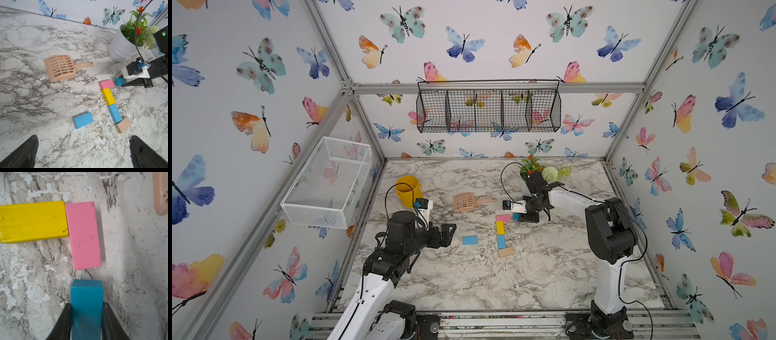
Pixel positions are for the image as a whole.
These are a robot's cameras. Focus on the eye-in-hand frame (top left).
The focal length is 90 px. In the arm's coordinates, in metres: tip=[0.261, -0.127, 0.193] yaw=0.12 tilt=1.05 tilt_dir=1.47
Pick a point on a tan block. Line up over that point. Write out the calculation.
Tan block: at (123, 124)
Going straight down, the gripper lands at: (57, 143)
Error right in the image: about 0.209 m
Error up in the image: about 0.052 m
Image right, in the arm's axes = (cos(yaw), sin(yaw)) = (cos(0.12), sin(0.12)) = (0.993, 0.120)
Image up, in the arm's axes = (-sin(yaw), cos(yaw)) = (-0.120, 0.993)
Move = error right * image right + error up * image up = 0.209 * (0.993, 0.120) + 0.052 * (-0.120, 0.993) = (0.201, 0.077) m
New position = tip + move = (0.261, -0.127) + (0.201, 0.077) = (0.462, -0.050) m
Length of the move = sqrt(0.201^2 + 0.077^2) = 0.215 m
Lined up before the move (within 0.02 m)? 0.215 >= 0.02, so no
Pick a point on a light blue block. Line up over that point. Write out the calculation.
Light blue block: at (115, 113)
Going straight down, the gripper lands at: (57, 143)
Error right in the image: about 0.180 m
Error up in the image: about 0.084 m
Image right, in the arm's axes = (cos(yaw), sin(yaw)) = (cos(0.12), sin(0.12)) = (0.993, 0.120)
Image up, in the arm's axes = (-sin(yaw), cos(yaw)) = (-0.120, 0.993)
Move = error right * image right + error up * image up = 0.180 * (0.993, 0.120) + 0.084 * (-0.120, 0.993) = (0.169, 0.105) m
New position = tip + move = (0.261, -0.127) + (0.169, 0.105) = (0.430, -0.022) m
Length of the move = sqrt(0.169^2 + 0.105^2) = 0.199 m
Lined up before the move (within 0.02 m)? 0.199 >= 0.02, so no
